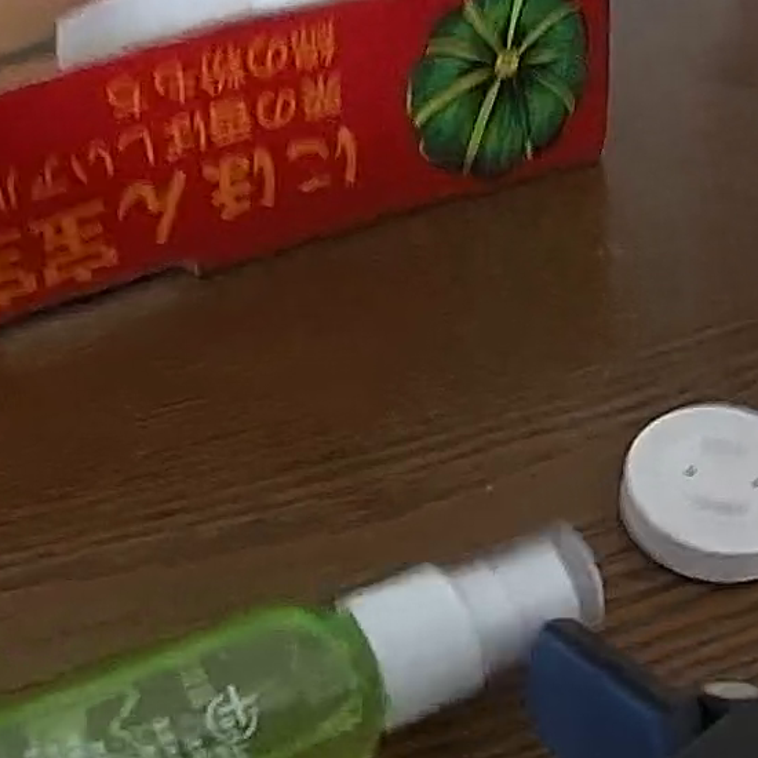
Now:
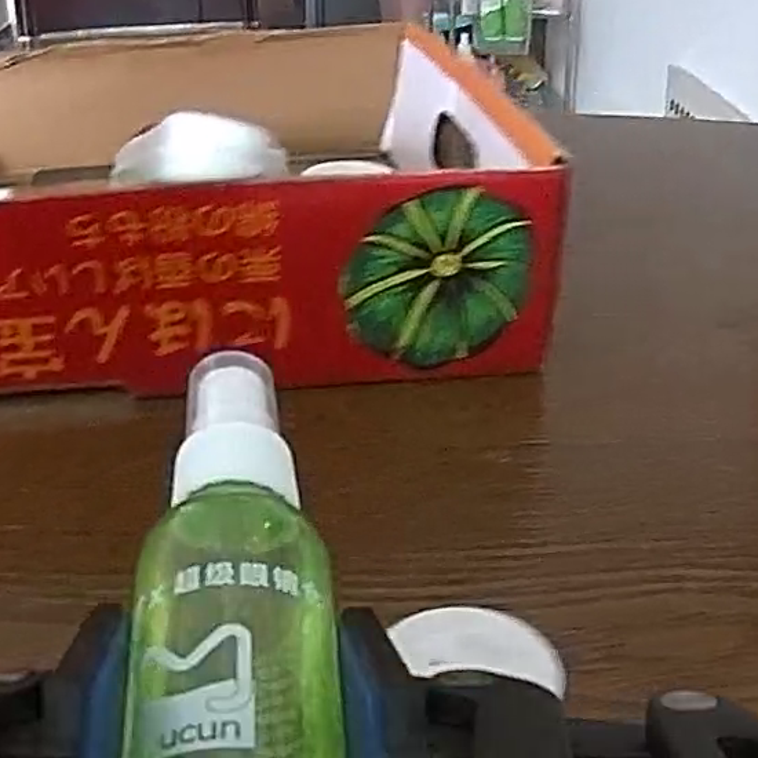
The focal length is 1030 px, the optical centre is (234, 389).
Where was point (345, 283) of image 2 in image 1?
[411, 100]
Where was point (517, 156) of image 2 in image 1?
out of view
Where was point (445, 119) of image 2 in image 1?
out of view
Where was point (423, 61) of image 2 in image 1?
out of view
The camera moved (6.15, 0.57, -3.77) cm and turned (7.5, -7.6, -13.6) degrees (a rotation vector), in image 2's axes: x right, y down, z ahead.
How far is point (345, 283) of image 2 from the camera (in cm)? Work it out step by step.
Match in image 1: (411, 100)
Lens distortion: too large to triangulate
Depth ~ 30.0 cm
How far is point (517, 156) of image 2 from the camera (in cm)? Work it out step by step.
Match in image 1: out of view, so can't triangulate
Depth ~ 32.3 cm
